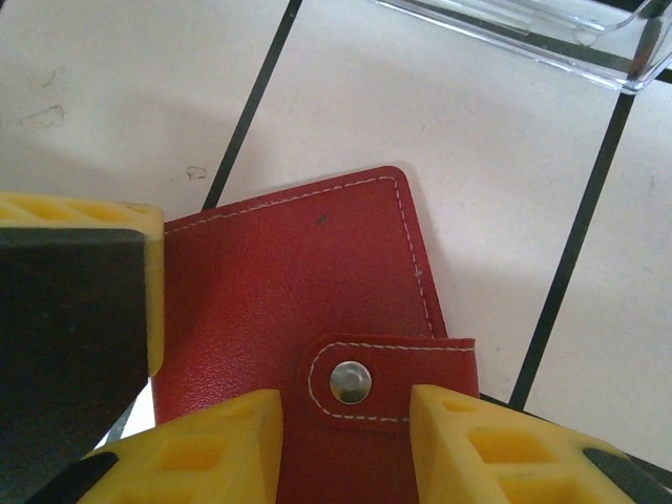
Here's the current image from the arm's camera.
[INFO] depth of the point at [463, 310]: 0.112 m
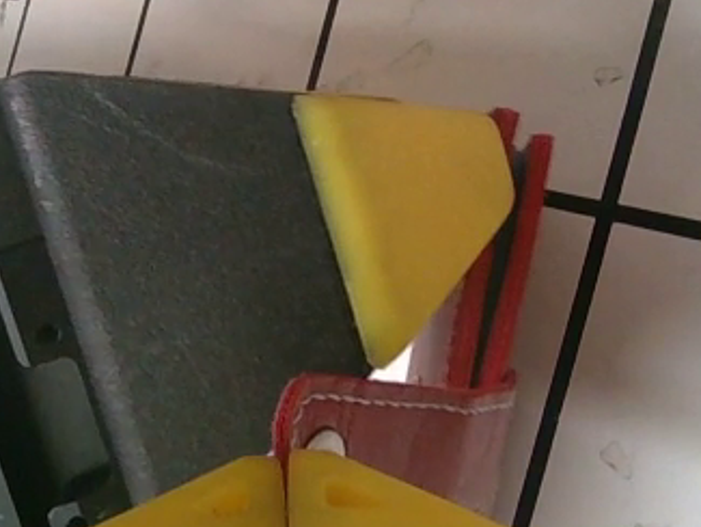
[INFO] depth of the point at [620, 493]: 0.185 m
